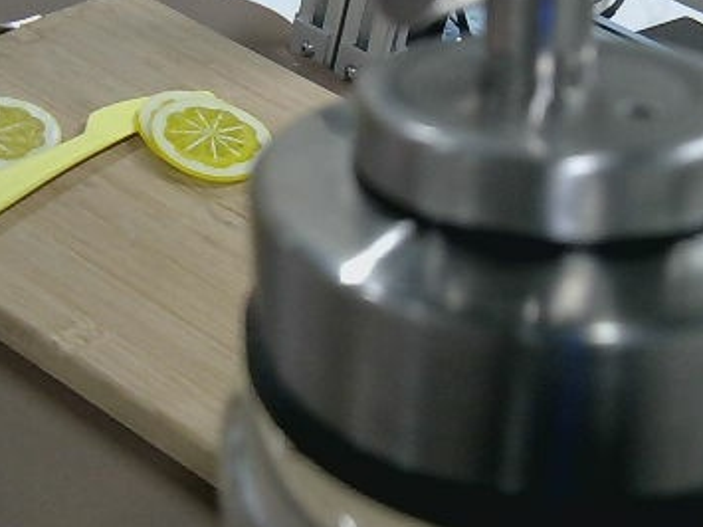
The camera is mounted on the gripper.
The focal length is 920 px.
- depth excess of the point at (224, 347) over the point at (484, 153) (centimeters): 13.7
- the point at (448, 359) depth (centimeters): 20.9
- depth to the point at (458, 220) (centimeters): 22.1
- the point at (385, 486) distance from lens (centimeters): 22.7
